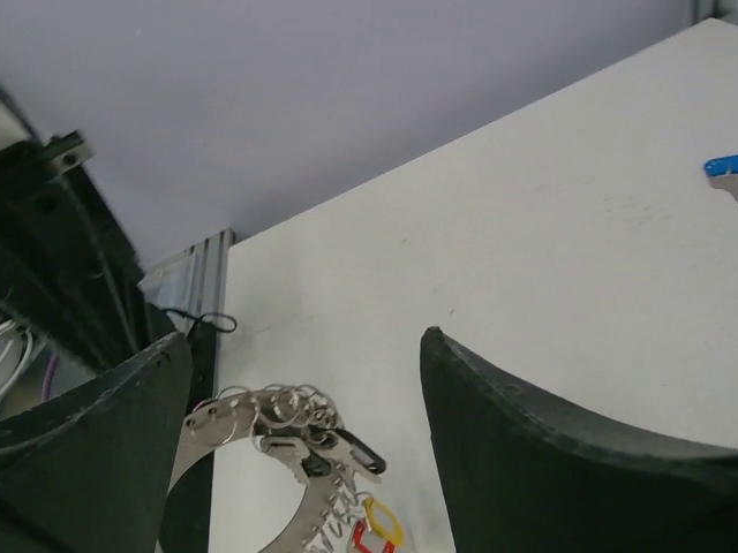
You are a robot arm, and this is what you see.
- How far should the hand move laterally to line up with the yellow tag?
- Right: 52 mm
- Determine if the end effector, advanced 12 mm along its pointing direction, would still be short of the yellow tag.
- Yes
